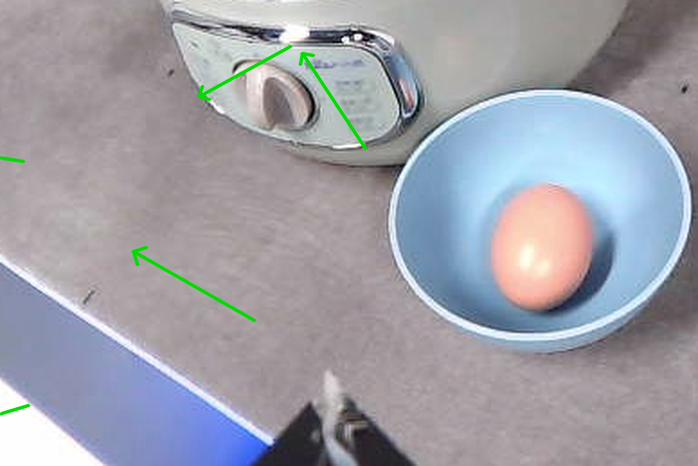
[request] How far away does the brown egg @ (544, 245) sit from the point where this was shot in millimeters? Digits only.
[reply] 344
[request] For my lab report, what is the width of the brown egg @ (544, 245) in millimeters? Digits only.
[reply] 42
